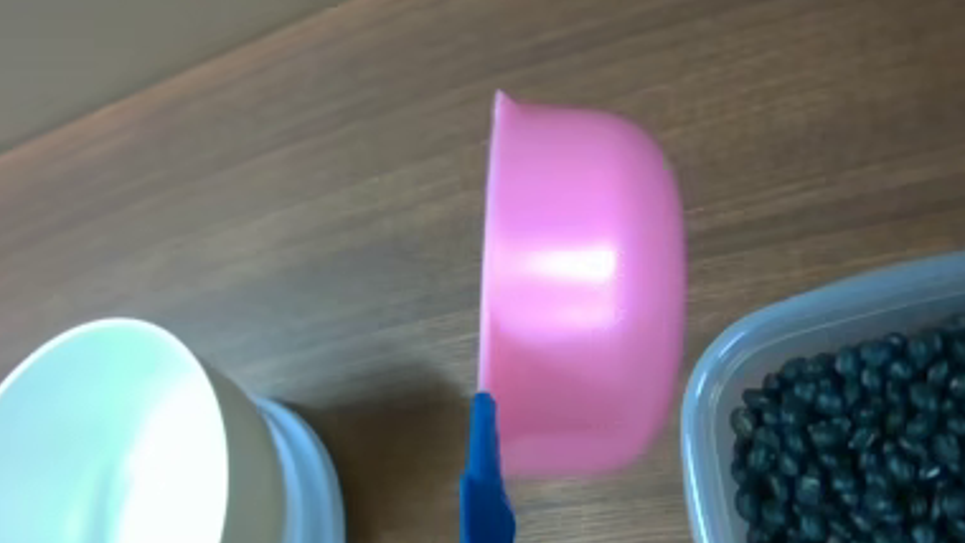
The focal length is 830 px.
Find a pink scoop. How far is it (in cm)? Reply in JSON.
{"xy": [582, 323], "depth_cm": 12.6}
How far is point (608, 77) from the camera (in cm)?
41.6
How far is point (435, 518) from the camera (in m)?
0.38
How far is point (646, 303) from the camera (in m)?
0.13
